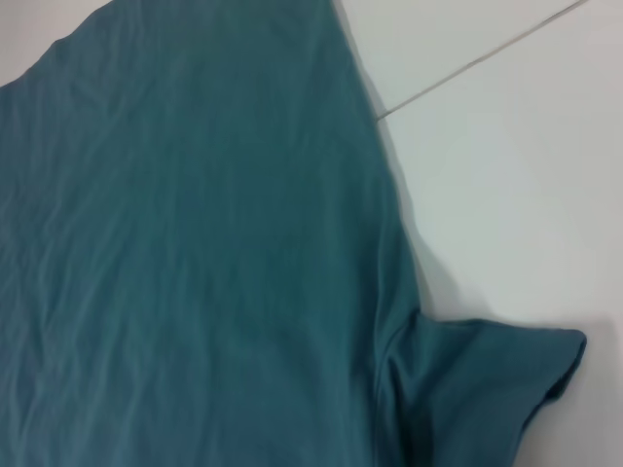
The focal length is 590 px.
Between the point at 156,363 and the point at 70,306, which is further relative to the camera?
the point at 70,306

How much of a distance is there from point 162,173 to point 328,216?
0.504ft

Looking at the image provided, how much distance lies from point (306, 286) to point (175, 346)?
0.088 m

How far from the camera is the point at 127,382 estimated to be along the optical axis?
339 millimetres

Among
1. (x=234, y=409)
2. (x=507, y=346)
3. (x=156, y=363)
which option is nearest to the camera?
(x=507, y=346)

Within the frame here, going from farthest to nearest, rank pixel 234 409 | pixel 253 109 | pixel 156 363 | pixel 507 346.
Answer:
pixel 253 109 → pixel 156 363 → pixel 234 409 → pixel 507 346

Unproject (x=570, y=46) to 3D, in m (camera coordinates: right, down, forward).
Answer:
(0.121, -0.091, 0.285)

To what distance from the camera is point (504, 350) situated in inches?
9.38

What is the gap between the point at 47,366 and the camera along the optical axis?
383 millimetres

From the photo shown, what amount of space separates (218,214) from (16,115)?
1.073 ft

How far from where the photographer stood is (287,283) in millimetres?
309

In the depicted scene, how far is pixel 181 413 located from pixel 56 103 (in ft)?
1.169

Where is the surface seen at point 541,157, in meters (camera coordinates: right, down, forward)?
(0.101, -0.036, 0.267)

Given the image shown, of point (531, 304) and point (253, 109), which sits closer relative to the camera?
point (531, 304)

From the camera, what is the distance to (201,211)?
37.2 cm

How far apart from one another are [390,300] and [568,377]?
8.0 centimetres

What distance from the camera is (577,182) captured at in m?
0.254

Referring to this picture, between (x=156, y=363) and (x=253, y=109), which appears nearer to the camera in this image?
(x=156, y=363)

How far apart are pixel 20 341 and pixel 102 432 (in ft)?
0.396

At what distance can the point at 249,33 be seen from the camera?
0.428 metres

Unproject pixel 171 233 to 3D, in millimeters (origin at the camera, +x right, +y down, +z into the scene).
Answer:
(-93, -2, 377)

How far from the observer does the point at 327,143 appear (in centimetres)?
33.9

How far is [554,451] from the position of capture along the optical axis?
0.215 m
